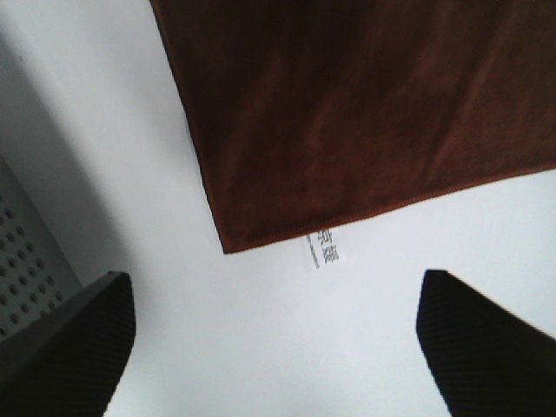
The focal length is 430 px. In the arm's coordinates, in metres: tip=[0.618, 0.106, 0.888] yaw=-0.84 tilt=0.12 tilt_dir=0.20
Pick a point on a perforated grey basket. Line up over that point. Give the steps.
Perforated grey basket: pixel (37, 277)
Where the gripper would land: (256, 176)
Gap right in the image ~ -0.119 m
Gap up in the image ~ -0.046 m
Image right, in the arm's axes = (cos(yaw), sin(yaw)) = (cos(-0.84), sin(-0.84)) = (0.667, -0.745)
Image up, in the arm's axes = (-sin(yaw), cos(yaw)) = (0.745, 0.667)
Move = gap right * image right + gap up * image up = -0.119 * (0.667, -0.745) + (-0.046) * (0.745, 0.667) = (-0.114, 0.058) m
Goal = tip + move = (0.618, 0.106) + (-0.114, 0.058) = (0.504, 0.164) m
Distance to move = sqrt((-0.114)**2 + 0.058**2) = 0.128 m
Lined up to begin with (within 0.02 m)? 0.128 >= 0.02, so no
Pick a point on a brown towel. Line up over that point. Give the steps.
Brown towel: pixel (336, 112)
Where the gripper would land: (256, 176)
Gap right in the image ~ 0.049 m
Gap up in the image ~ 0.041 m
Image right, in the arm's axes = (cos(yaw), sin(yaw)) = (cos(-0.84), sin(-0.84)) = (0.667, -0.745)
Image up, in the arm's axes = (-sin(yaw), cos(yaw)) = (0.745, 0.667)
Move = gap right * image right + gap up * image up = 0.049 * (0.667, -0.745) + 0.041 * (0.745, 0.667) = (0.063, -0.009) m
Goal = tip + move = (0.618, 0.106) + (0.063, -0.009) = (0.681, 0.097) m
Distance to move = sqrt(0.063**2 + (-0.009)**2) = 0.064 m
Lined up to begin with (within 0.02 m)? 0.064 >= 0.02, so no
